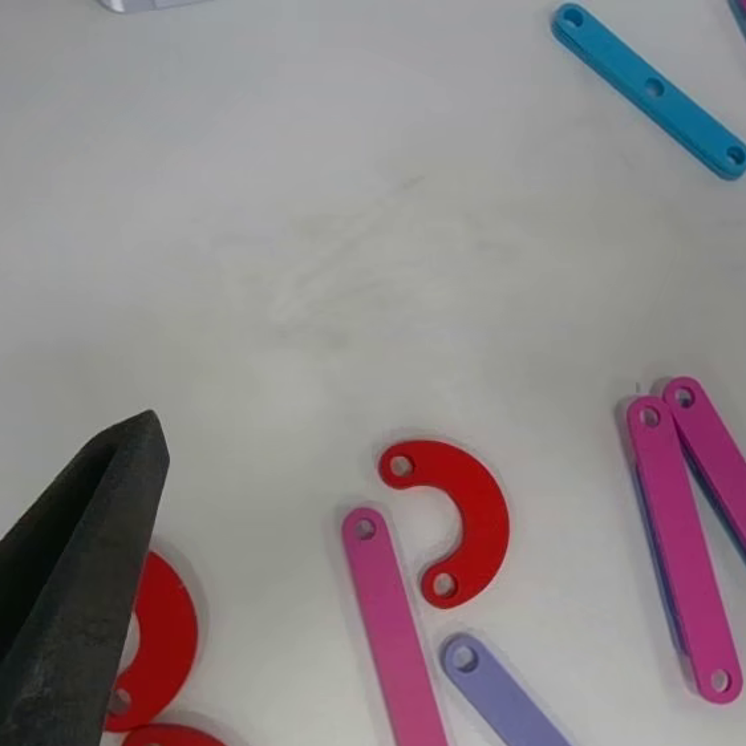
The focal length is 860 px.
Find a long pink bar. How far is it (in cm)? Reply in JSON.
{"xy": [661, 466], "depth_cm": 36.0}
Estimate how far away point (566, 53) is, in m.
0.411
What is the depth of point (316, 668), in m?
0.325
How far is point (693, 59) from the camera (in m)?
0.427
